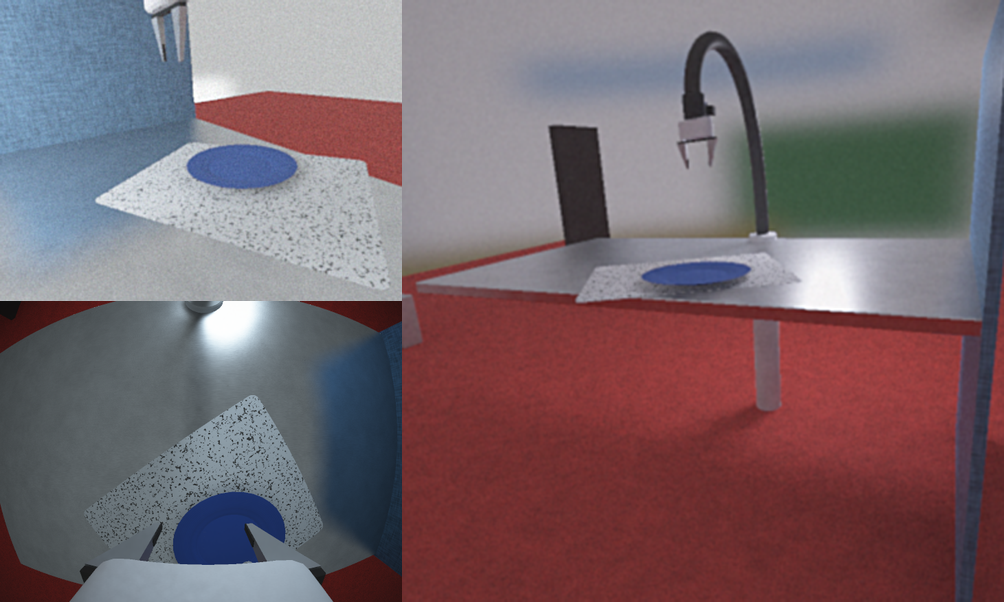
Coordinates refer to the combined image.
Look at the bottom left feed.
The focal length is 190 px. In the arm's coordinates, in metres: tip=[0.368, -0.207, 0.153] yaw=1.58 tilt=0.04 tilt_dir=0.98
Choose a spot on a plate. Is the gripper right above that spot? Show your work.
Plate: at (224, 529)
Going straight down, the gripper lands at: (199, 468)
Error right in the image ≈ 0.054 m
Error up in the image ≈ -0.134 m
Image right, in the arm's axes = (cos(yaw), sin(yaw)) = (cos(1.58), sin(1.58)) = (-0.009, 1.000)
Image up, in the arm's axes = (-sin(yaw), cos(yaw)) = (-1.000, -0.009)
Move = error right × image right + error up × image up = 0.054 × (-0.009, 1.000) + (-0.134) × (-1.000, -0.009) = (0.134, 0.055) m
Goal = tip + move = (0.368, -0.207) + (0.134, 0.055) = (0.502, -0.152) m
Distance to move = √(0.134² + 0.055²) = 0.145 m
Lined up (within 0.02 m)? 0.145 ≥ 0.02, so no
